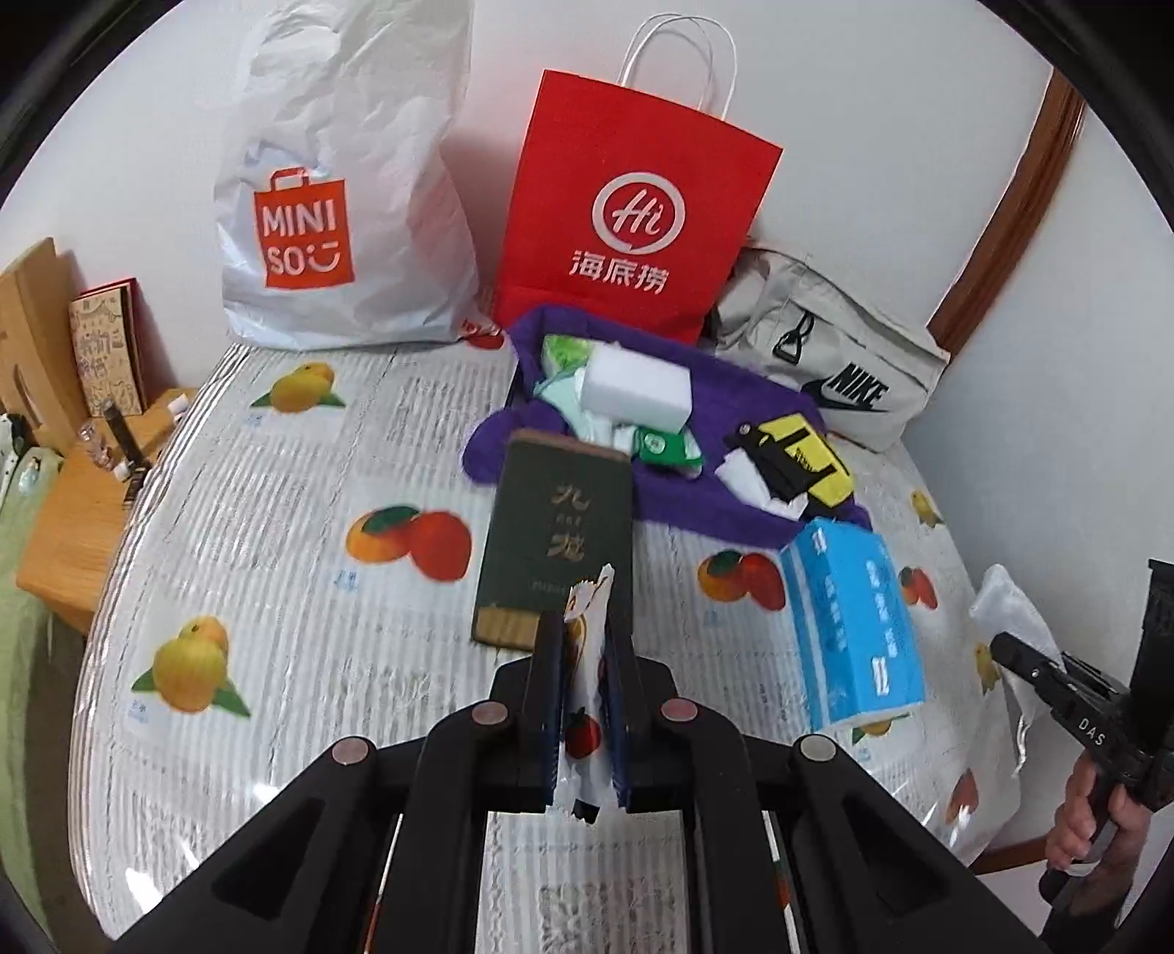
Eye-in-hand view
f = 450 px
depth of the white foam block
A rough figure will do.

Around 317 millimetres

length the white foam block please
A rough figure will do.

Around 83 millimetres

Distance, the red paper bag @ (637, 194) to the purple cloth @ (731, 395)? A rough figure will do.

Around 238 millimetres

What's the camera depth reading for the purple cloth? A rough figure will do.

Around 465 millimetres

